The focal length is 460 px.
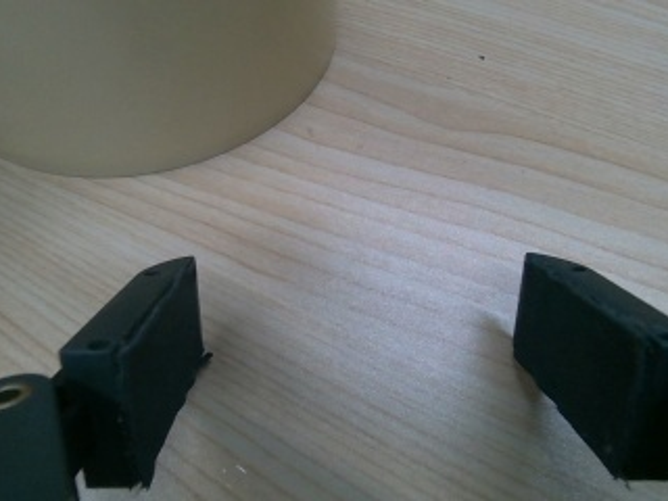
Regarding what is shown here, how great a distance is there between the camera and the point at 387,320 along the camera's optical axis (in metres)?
0.11

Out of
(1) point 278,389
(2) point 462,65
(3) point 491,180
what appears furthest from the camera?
(2) point 462,65

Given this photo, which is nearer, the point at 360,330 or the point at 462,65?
the point at 360,330

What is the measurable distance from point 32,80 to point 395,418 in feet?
0.35

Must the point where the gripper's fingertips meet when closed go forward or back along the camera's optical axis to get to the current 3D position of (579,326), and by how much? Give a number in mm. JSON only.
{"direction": "back", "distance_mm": 40}

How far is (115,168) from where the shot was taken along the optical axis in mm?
123

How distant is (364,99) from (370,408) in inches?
3.72

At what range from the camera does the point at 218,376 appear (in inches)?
3.95

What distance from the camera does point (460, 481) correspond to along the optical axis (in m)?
0.09

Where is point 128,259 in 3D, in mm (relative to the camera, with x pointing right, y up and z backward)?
(-53, -2, -114)

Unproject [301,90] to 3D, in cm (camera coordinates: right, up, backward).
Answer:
(-1.0, 4.9, -13.9)

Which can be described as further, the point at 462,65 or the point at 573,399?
the point at 462,65

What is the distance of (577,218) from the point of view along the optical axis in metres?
0.12

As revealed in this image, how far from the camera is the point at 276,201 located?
0.12m

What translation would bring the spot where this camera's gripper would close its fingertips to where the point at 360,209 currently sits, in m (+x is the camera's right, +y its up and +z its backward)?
(0.002, 0.017, -0.011)

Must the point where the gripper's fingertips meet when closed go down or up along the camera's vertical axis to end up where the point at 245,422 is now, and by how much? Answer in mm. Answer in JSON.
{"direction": "down", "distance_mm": 30}

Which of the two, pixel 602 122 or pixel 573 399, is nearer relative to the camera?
pixel 573 399

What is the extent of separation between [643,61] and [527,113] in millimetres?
52

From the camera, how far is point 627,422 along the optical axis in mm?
64

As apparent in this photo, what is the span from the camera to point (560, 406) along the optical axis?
3.08 inches

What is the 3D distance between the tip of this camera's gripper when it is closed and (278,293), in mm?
20

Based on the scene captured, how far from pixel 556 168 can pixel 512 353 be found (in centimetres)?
6.0

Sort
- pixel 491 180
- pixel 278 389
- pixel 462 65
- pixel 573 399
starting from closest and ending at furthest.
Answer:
pixel 573 399, pixel 278 389, pixel 491 180, pixel 462 65

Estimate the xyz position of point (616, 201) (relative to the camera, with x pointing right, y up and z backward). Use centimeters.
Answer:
(7.8, 1.4, -12.7)

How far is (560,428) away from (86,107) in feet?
0.42

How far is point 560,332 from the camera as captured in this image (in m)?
0.08

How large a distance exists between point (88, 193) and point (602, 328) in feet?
0.41
